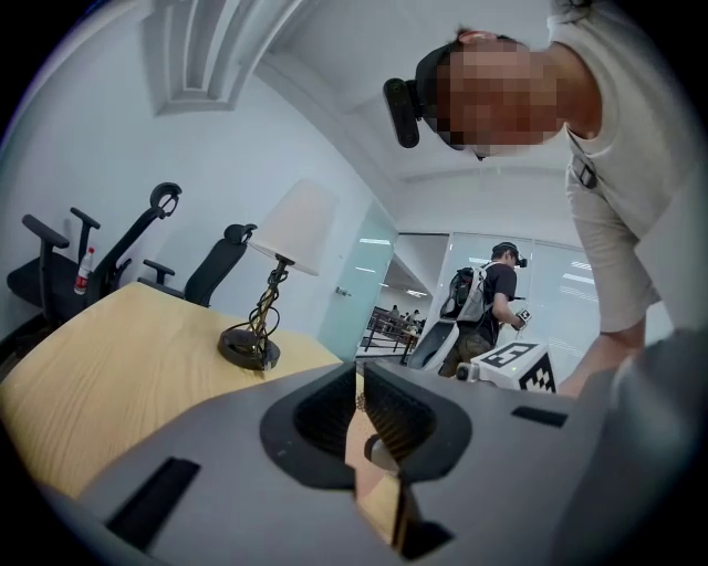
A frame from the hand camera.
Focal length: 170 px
Question: the camera and the surface at (x=476, y=184) less than 0.9 m apart?
Options: Yes | No
Answer: No

Question: What is the distance between the camera and the surface at (x=221, y=293)?
Options: 0.51 m | 0.25 m | 1.06 m
Answer: 1.06 m

Question: Tell me the distance from the viewpoint to the surface at (x=377, y=325).
Options: 1.06 m | 0.57 m | 3.59 m | 1.95 m
Answer: 3.59 m

Question: Tell me how far into the scene the surface at (x=341, y=156) sits, measured from the camera.
Options: 0.17 m | 0.78 m | 1.67 m | 0.36 m
Answer: 1.67 m

